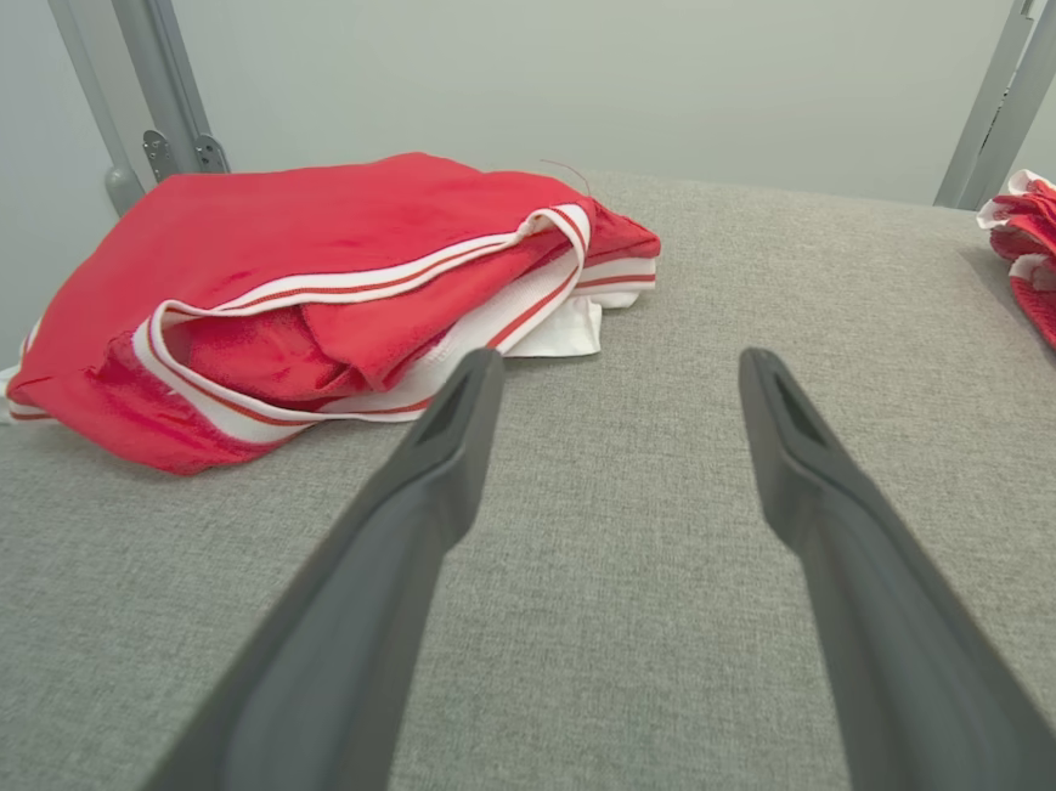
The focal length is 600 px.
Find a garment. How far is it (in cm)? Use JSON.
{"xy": [280, 303], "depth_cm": 22.1}
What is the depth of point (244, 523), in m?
0.199
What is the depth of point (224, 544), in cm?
19.3
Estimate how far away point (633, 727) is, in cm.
16.0
